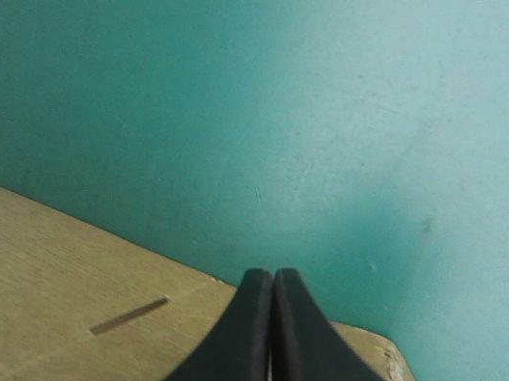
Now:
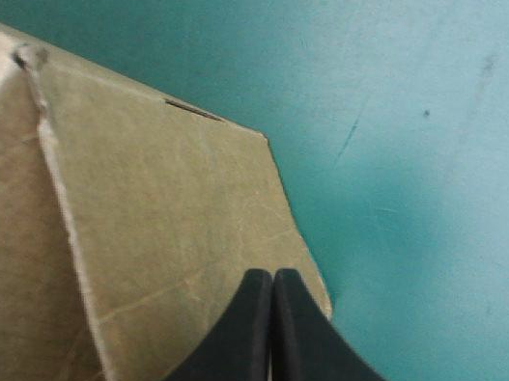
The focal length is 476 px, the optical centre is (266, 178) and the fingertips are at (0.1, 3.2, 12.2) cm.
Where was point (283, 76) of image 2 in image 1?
[237, 223]
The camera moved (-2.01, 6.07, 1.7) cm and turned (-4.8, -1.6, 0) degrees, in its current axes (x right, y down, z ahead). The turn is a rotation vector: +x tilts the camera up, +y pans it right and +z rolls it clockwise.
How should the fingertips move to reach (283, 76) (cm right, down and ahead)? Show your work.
Same point in image 1: (237, 223)
Lens distortion: small
Corrected for the turn = (237, 223) rotated by (4.8, 1.6, 0) degrees = (250, 183)
Parallax in y = 183 - 76 = 107 px
Pixels from centre = 183 - 178 = 5 px
Depth = (focal length * move down - pixels from centre * move ahead) / parallax = (476 * 6.07 - 5 * 1.7) / 107 = (2889.32 - 8.5) / 107 = 2880.82 / 107 = 26.9 cm
Right of the camera = (x - centre x) * depth / focal length = (283 - 266) * 26.9 / 476 = 1.0 cm
Down from the camera = (y - centre y) * depth / focal length = (76 - 178) * 26.9 / 476 = -5.8 cm
From the fingertips = (right, down, depth) - fingertips = (1.0, -5.8, 26.9) - (0.1, 3.2, 12.2) = (0.9, -9.0, 14.7) cm
Would the fingertips close on that exact spot? no
